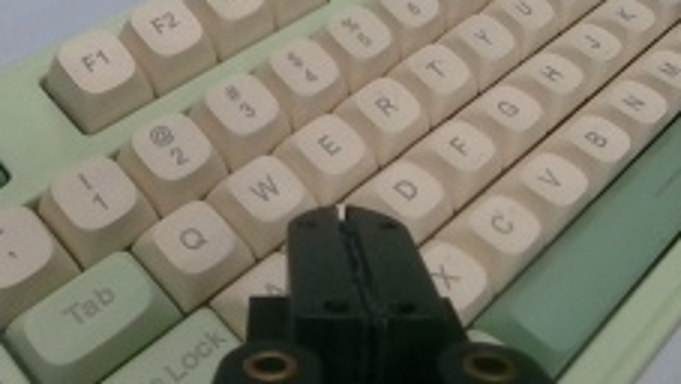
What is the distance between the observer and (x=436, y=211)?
0.141m

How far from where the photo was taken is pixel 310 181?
14.0 centimetres

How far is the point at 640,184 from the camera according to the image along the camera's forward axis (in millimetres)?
157

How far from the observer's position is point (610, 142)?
0.161 m

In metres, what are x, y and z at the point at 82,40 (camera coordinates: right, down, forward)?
(-0.057, -0.033, 0.139)

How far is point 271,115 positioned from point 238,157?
0.012 meters

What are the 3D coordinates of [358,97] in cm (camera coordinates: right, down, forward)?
(0.4, -2.2, 15.4)

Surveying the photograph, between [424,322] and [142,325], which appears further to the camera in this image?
[142,325]

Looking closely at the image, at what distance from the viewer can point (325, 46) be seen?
0.161 m

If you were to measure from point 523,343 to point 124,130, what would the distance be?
0.308ft

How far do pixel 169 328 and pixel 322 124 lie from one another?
57 mm

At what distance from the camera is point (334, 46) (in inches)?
6.28

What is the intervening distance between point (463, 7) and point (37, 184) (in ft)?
0.386

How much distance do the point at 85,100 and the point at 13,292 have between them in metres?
0.045

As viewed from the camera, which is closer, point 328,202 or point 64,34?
point 328,202

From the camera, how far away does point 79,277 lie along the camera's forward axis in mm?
115

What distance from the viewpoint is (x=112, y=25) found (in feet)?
0.506

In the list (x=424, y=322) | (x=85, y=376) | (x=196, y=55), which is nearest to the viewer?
(x=424, y=322)

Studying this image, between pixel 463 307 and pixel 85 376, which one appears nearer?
pixel 85 376

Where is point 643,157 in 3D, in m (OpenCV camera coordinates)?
(0.073, -0.008, 0.168)

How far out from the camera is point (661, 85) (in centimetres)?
17.8

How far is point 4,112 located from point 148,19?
38 mm

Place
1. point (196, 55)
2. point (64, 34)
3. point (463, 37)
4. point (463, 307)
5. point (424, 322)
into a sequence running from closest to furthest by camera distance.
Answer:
point (424, 322), point (463, 307), point (196, 55), point (463, 37), point (64, 34)
